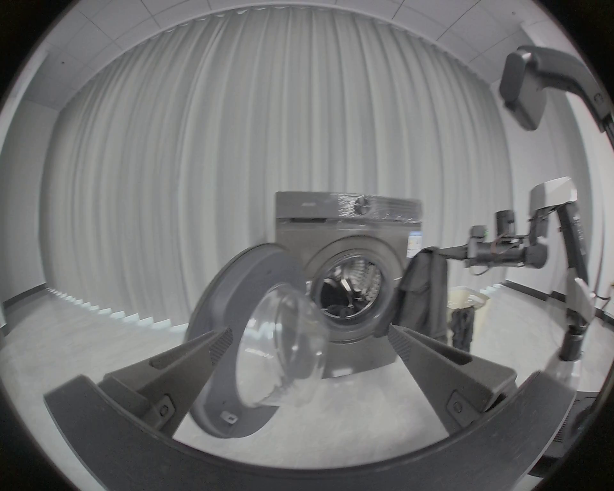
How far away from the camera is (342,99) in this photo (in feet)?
2.908

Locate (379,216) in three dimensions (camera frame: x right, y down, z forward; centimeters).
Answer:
(26.2, -10.0, 56.4)

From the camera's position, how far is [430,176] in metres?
1.002

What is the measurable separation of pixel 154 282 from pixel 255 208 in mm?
878

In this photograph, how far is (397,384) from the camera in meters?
0.586

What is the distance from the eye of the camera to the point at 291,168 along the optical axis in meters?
0.931

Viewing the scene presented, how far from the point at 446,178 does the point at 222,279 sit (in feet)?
5.144

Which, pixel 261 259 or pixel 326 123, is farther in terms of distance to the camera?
pixel 326 123

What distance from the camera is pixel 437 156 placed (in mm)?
984

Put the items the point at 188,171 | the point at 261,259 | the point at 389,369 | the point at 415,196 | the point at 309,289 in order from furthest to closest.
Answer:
the point at 415,196, the point at 188,171, the point at 389,369, the point at 309,289, the point at 261,259

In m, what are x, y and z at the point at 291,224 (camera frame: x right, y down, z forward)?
(-0.050, -0.067, 0.543)

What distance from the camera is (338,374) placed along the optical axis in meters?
0.670

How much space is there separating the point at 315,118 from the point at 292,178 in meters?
0.437

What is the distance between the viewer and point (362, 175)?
0.975m

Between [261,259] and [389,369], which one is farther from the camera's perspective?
[389,369]

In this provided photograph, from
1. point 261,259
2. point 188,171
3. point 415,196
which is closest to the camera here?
point 261,259

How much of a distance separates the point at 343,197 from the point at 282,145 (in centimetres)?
59.6

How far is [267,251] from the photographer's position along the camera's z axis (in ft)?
1.020

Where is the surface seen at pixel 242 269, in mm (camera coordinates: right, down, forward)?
(-100, 39, 249)

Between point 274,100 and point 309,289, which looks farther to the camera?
point 274,100

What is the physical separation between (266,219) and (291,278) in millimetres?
609

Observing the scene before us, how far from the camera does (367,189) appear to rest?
3.246 ft

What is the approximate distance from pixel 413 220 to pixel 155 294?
157.1 cm
